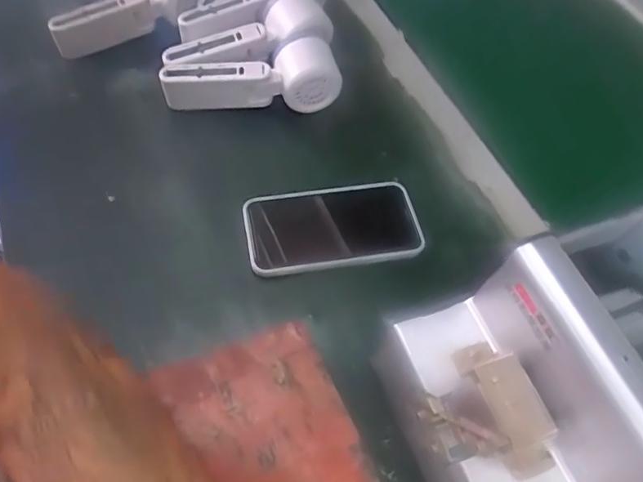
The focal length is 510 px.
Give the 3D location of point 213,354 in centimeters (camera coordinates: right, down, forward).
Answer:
(-7.0, 7.4, 32.8)

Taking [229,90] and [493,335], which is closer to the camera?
[493,335]

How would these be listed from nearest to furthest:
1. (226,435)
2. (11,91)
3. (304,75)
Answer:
(226,435), (304,75), (11,91)

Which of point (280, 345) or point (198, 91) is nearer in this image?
point (280, 345)

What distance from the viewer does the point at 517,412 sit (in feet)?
0.923

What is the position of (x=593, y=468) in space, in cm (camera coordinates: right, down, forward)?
(13.9, 11.7, 27.5)

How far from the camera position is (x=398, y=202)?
461 mm

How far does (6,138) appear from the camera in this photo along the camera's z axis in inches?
22.27

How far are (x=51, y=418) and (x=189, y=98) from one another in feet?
1.030

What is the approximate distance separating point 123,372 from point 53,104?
39.0cm

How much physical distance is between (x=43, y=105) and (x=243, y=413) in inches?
16.12

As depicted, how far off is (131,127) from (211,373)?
0.316 meters

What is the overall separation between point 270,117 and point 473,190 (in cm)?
20.1

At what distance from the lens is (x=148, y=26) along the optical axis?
1.627 feet

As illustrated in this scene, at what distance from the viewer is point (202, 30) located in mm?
463

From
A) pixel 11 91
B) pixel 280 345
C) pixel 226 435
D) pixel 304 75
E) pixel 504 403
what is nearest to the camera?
pixel 504 403

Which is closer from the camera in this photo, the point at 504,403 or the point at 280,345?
the point at 504,403

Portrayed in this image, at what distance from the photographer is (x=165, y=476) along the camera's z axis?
0.747 ft

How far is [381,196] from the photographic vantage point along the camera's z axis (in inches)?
18.00

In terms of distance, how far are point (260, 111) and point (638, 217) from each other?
1.039ft

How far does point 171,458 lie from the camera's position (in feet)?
0.770

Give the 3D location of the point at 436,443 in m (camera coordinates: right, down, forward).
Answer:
(0.066, 0.117, 0.302)

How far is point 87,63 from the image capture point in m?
0.506
